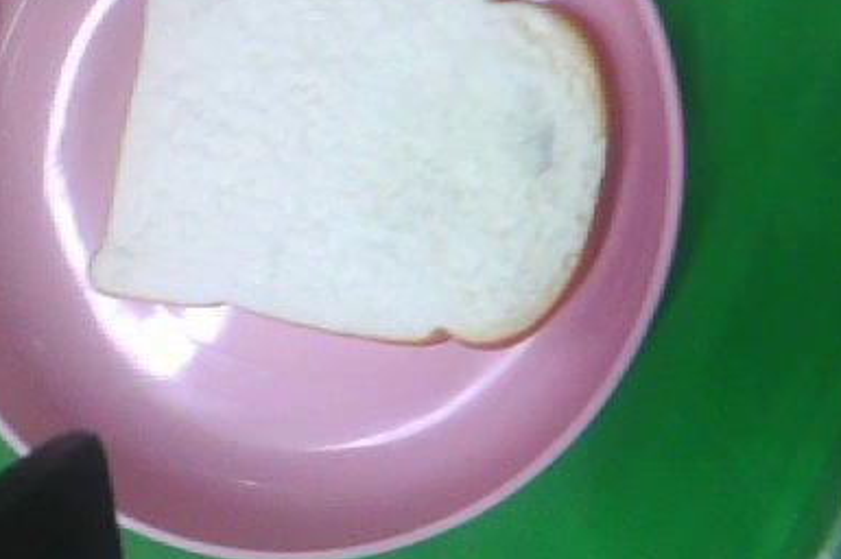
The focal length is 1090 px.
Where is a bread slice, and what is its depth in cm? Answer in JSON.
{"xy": [365, 145], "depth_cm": 28.5}
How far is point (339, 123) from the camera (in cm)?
28.5
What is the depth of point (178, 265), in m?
0.294
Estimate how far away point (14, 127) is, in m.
0.305
